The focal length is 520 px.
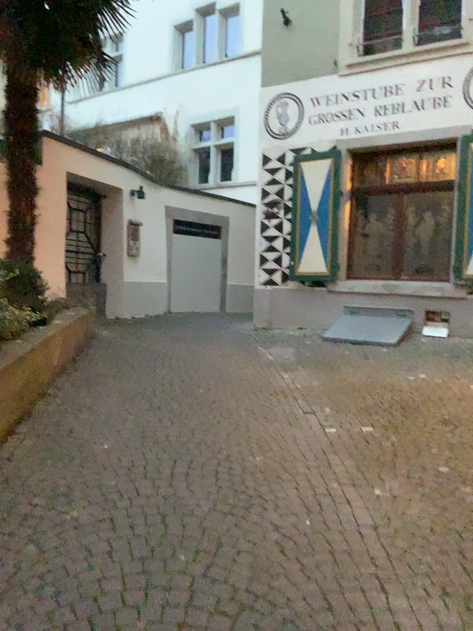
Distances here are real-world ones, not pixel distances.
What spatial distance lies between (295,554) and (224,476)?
761 mm

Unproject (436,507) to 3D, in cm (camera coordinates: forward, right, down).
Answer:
(265, 102, 101)

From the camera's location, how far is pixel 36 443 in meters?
3.10

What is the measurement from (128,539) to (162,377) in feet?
9.16

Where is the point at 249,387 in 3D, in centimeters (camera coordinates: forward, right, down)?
(482, 12, 72)

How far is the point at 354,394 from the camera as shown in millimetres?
4695

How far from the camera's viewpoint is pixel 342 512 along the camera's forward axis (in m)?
2.59

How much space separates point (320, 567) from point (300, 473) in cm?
89

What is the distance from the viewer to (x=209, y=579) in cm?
197

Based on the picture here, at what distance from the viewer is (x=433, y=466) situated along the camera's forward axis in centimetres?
316

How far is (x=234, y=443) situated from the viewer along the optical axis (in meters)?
3.36

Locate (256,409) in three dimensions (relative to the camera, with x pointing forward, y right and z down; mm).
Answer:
(4160, 165, 801)

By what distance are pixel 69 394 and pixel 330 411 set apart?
6.84ft

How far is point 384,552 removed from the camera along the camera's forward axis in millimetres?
2258

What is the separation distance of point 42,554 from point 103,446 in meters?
1.13

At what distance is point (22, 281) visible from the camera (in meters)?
4.57

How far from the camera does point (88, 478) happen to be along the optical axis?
8.88 feet
